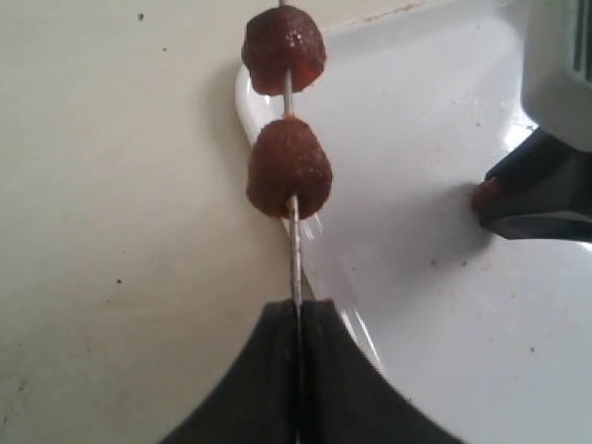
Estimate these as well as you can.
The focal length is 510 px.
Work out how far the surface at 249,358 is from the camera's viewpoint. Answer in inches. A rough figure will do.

4

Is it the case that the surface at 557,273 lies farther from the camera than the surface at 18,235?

Yes.

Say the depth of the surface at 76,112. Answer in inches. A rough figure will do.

9

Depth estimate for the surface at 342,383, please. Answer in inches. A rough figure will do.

3

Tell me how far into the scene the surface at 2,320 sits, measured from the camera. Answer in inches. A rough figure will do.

8

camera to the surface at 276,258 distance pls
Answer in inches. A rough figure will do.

9

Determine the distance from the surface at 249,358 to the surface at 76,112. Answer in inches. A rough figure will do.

7

